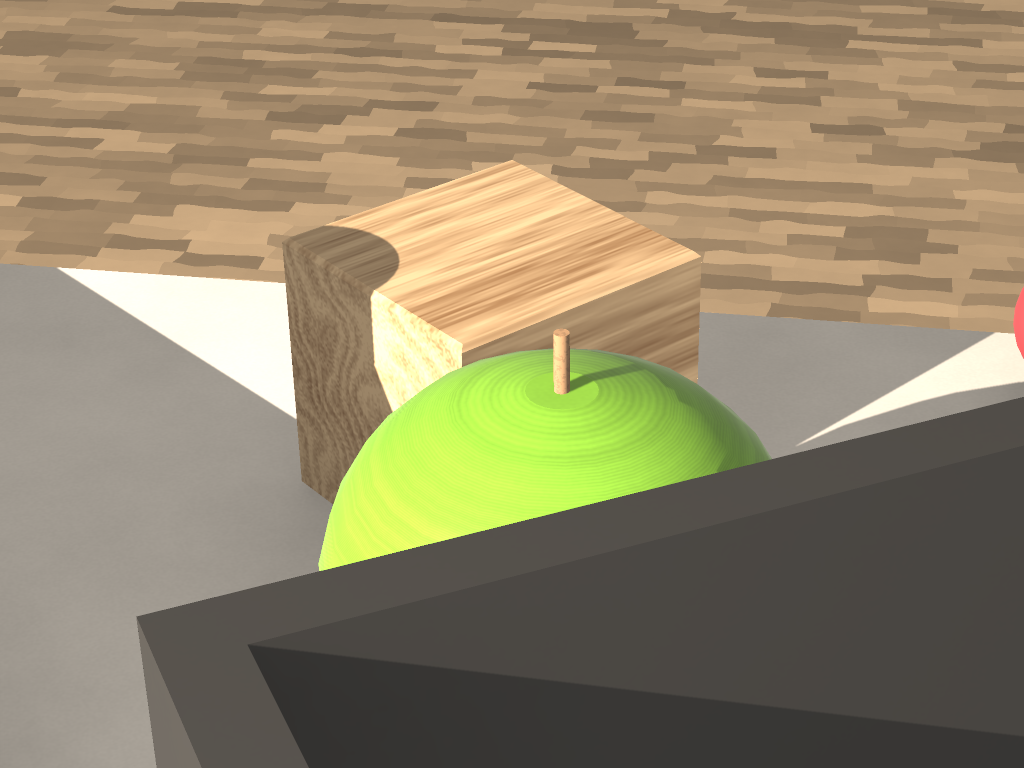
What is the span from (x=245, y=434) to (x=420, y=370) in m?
0.084

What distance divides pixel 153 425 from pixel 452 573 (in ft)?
0.871

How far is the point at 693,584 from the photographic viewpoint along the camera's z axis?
0.703 ft

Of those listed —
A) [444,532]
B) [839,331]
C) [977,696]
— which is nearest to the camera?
[977,696]

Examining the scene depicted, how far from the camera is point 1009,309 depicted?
6.606ft

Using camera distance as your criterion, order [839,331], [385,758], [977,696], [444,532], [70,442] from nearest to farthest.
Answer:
[385,758], [977,696], [444,532], [70,442], [839,331]

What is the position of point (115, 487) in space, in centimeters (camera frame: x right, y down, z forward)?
(-8.3, 2.2, 44.0)

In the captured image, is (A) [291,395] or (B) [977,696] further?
(A) [291,395]

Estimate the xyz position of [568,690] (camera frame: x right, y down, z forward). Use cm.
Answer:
(0.6, 3.1, 21.4)

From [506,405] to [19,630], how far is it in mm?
125

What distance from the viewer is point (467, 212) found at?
41.8 centimetres

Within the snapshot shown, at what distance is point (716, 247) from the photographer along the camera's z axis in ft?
7.013

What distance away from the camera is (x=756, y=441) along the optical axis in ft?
1.106

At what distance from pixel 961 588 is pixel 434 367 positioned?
0.165m

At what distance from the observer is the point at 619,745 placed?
8.70 inches

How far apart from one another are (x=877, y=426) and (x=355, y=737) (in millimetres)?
267

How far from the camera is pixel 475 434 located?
32.0 cm

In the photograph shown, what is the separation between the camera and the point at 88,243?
2.172m

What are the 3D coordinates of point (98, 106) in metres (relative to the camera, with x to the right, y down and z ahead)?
(-0.486, -0.326, 2.483)

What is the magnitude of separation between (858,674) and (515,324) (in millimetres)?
158

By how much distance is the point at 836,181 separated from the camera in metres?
2.267
